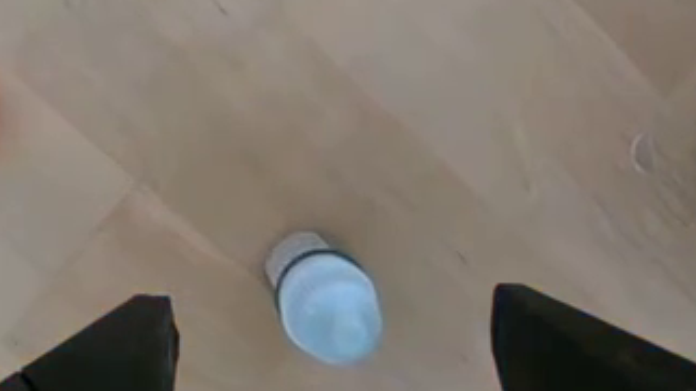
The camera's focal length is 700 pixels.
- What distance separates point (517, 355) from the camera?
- Approx. 10 centimetres.
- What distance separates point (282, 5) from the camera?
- Approx. 15 centimetres.
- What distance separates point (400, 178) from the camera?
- Approx. 16 centimetres.
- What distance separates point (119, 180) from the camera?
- Approx. 15 centimetres.
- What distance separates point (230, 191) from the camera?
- Approx. 15 centimetres.
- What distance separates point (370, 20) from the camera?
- Approx. 15 centimetres.
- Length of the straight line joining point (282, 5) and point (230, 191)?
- Approx. 4 centimetres.
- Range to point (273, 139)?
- Approx. 15 centimetres.
